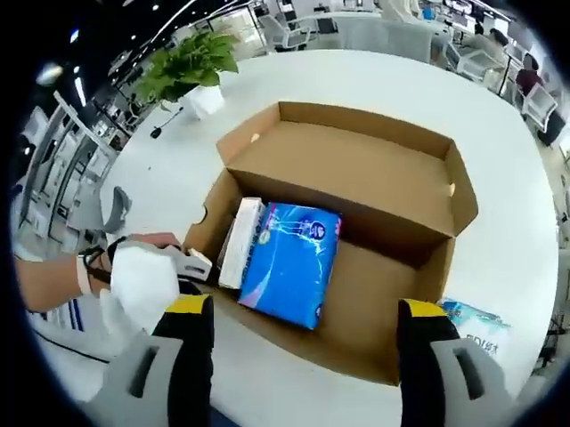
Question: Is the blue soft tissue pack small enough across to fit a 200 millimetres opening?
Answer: Yes.

